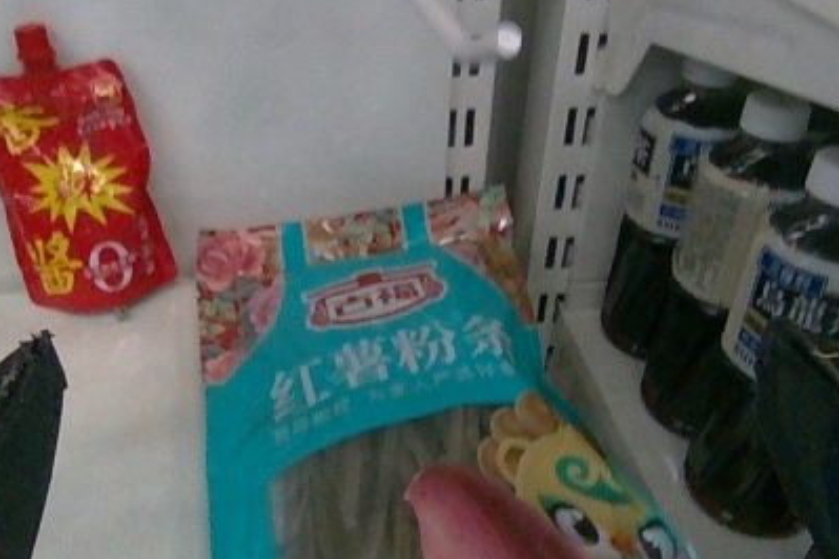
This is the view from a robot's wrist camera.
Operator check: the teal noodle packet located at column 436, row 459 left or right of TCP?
right

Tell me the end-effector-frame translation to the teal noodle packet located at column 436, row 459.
right 3.8 centimetres, down 21.4 centimetres, forward 17.6 centimetres

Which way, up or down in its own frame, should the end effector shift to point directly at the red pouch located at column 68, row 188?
down

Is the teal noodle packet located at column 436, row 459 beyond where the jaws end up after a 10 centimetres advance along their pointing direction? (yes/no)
yes

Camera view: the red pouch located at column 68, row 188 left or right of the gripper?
left

